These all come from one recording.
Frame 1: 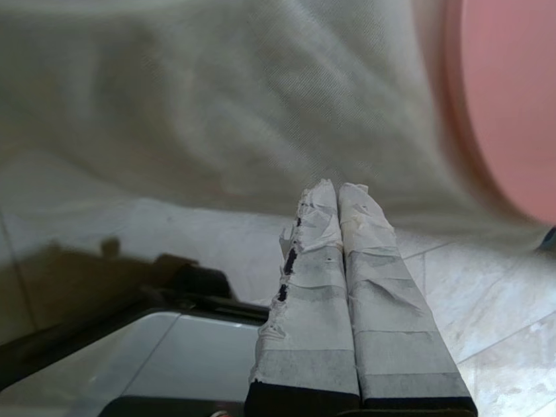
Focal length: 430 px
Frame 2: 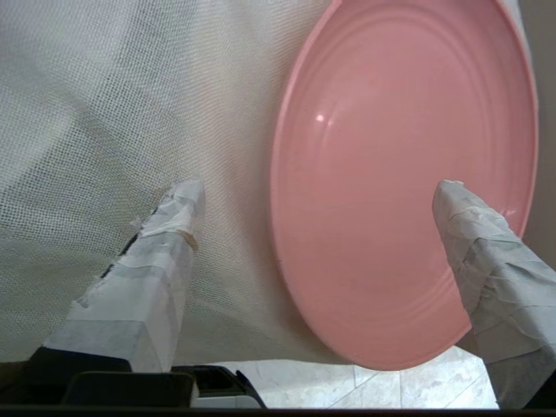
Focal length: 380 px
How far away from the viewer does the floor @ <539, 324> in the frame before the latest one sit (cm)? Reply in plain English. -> It's roughly 118.2 centimetres from the lens.
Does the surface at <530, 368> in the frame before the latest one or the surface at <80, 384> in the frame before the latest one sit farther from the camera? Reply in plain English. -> The surface at <530, 368> in the frame before the latest one, it's more distant.
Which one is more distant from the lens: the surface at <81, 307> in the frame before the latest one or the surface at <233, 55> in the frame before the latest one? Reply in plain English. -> The surface at <81, 307> in the frame before the latest one is further away.
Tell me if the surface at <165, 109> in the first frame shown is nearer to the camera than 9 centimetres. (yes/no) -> no
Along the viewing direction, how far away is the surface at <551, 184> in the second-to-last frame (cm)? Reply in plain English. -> The depth is 25.1 centimetres.
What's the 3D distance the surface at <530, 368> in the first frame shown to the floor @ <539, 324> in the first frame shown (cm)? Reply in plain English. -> I get 14.8 centimetres.
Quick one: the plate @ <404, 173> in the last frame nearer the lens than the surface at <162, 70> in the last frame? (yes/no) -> no
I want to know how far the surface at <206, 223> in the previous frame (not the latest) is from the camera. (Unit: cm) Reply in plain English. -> 68.6 centimetres, roughly.
